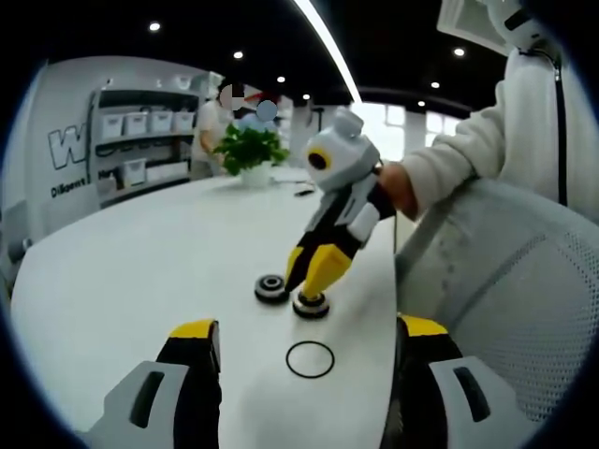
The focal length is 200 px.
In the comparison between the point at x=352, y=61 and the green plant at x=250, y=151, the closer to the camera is the green plant at x=250, y=151.
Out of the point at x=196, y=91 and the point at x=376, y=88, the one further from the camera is the point at x=376, y=88.
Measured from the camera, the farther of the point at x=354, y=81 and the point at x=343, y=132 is the point at x=354, y=81.
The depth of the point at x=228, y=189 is 88 cm.
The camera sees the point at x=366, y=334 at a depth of 19 cm.
